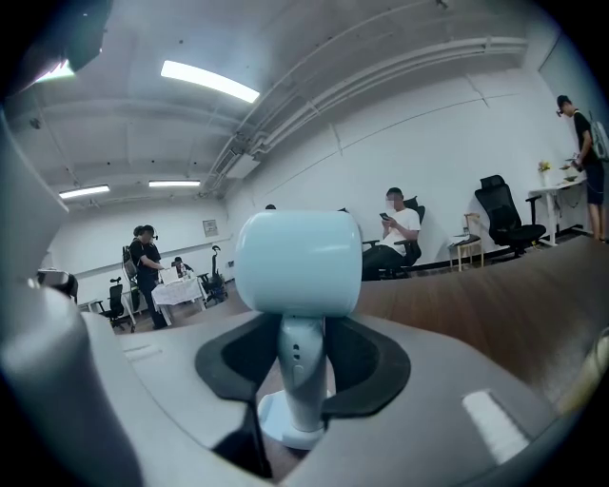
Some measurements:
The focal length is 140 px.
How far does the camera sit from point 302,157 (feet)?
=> 8.6 ft
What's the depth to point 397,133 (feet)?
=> 5.2 ft
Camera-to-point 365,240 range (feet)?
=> 7.1 ft
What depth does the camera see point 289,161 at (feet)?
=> 9.2 ft
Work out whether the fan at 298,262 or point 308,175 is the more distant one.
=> point 308,175
